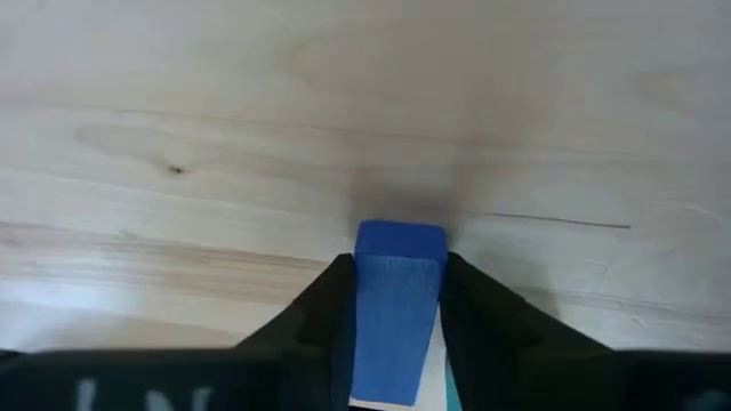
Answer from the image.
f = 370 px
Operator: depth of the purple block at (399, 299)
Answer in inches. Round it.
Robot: 4 inches.
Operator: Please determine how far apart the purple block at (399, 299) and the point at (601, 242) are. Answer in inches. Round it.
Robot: 2 inches.
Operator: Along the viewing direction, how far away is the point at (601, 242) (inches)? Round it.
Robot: 4 inches.
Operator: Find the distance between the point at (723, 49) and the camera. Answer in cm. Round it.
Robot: 7 centimeters.
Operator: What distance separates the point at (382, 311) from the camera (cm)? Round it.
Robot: 10 centimeters.
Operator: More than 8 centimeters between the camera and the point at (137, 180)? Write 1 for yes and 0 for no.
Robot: 1
